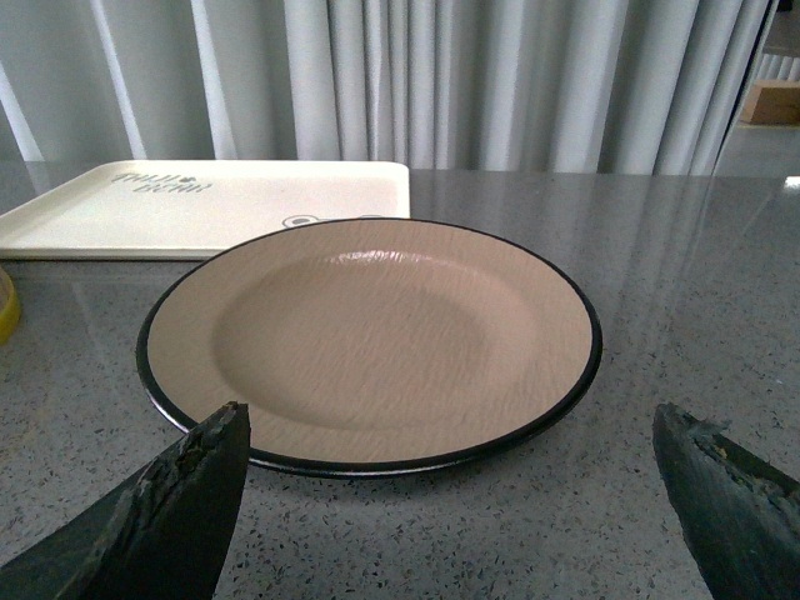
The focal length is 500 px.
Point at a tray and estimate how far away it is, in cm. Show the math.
Location: (201, 206)
Edges: (10, 210), (409, 210)
Size in pixels = 409 - 10 = 399 px
True size ≈ 38.4 cm
Depth = focal length · true size / size in pixels = 500 · 38.4 / 399 = 48.1 cm
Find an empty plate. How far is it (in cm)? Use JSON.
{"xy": [549, 400], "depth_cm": 19.5}
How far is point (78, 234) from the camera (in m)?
0.457
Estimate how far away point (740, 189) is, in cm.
59.1
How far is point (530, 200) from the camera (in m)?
0.556
